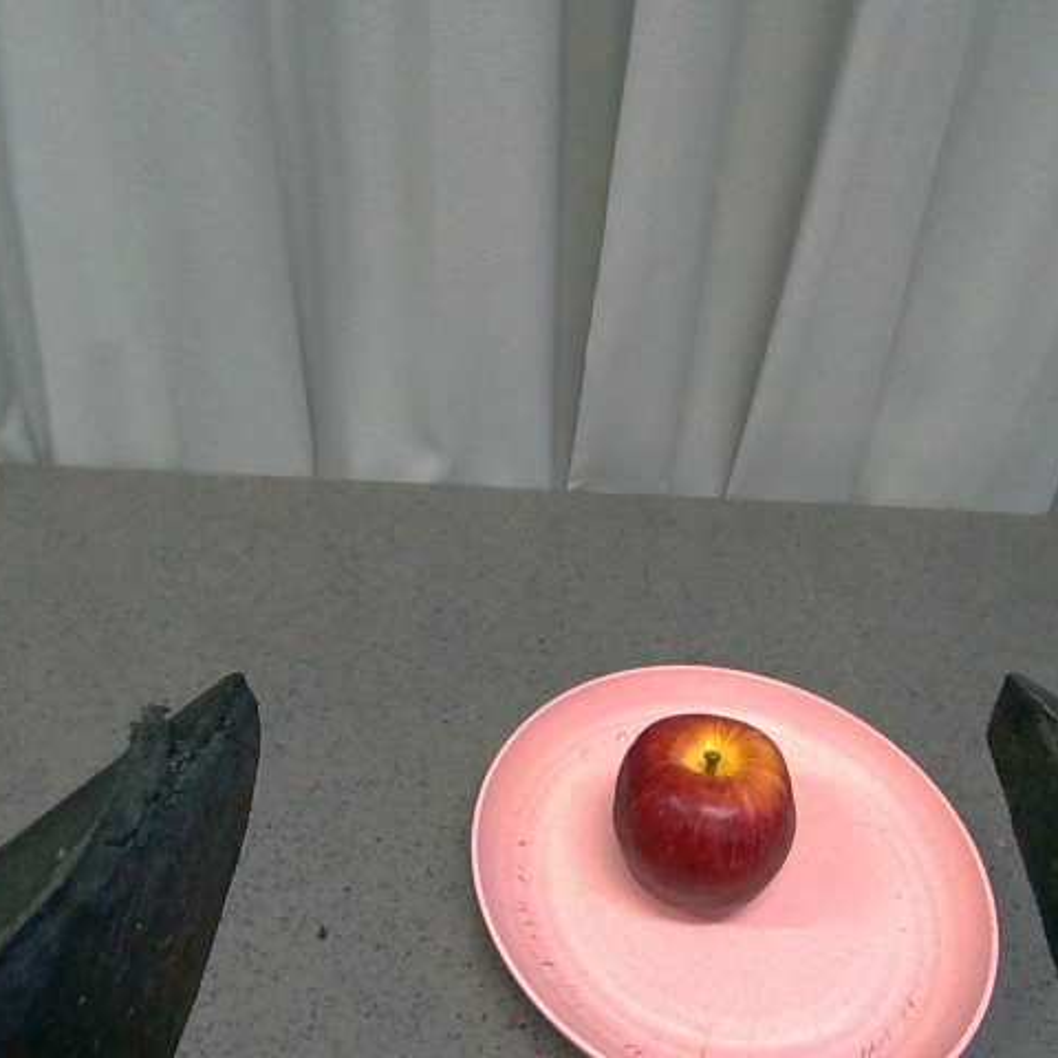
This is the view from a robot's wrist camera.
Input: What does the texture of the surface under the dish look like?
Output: Gray with small dark speckles
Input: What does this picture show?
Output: A red apple sits on a pink plate on a gray speckled surface, with a pale curtain behind it and dark gripper fingers at the sides.
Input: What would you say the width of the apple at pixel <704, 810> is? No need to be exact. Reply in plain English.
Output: 74 mm, roughly.
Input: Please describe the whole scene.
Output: A round pink plate holding a single red apple rests on a gray, speckled surface. A light gray or whitish curtain hangs in folds across the background. Two dark gripper fingers reach in from the left and right edges.
